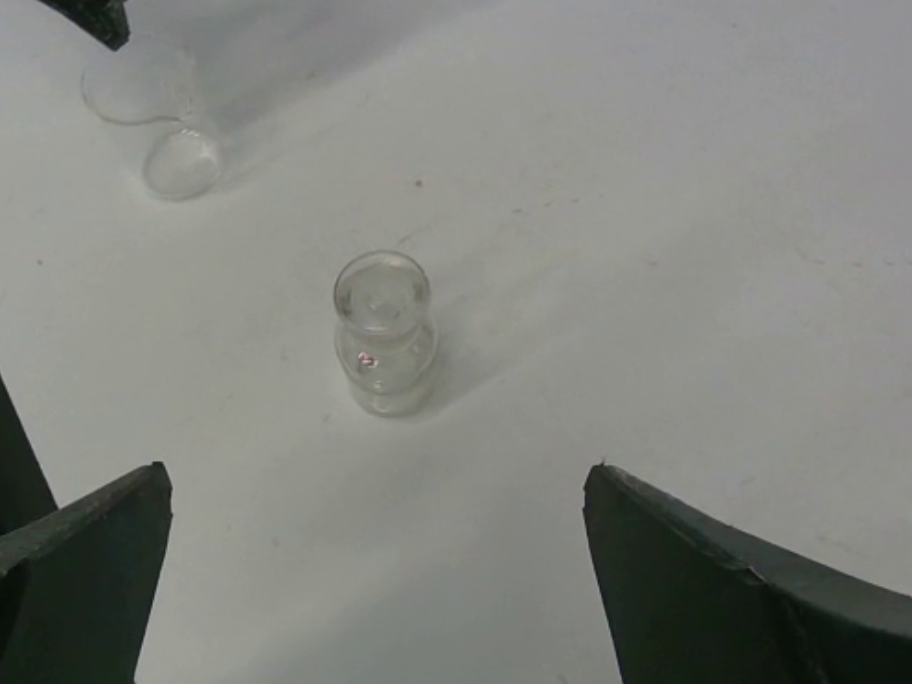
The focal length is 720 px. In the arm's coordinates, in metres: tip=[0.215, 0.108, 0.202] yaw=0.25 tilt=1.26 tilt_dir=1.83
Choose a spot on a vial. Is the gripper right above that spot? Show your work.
Vial: pixel (383, 331)
Going straight down, the gripper lands at: (395, 591)
Error right in the picture ~ -0.002 m
Error up in the picture ~ 0.088 m
Picture right, in the arm's axes = (cos(yaw), sin(yaw)) = (cos(0.25), sin(0.25)) = (0.969, 0.247)
Picture up, in the arm's axes = (-sin(yaw), cos(yaw)) = (-0.247, 0.969)
Move = error right * picture right + error up * picture up = -0.002 * (0.969, 0.247) + 0.088 * (-0.247, 0.969) = (-0.024, 0.085) m
Goal = tip + move = (0.215, 0.108) + (-0.024, 0.085) = (0.191, 0.193) m
Distance to move = sqrt((-0.024)**2 + 0.085**2) = 0.088 m
Lined up (within 0.02 m)? 0.088 >= 0.02, so no
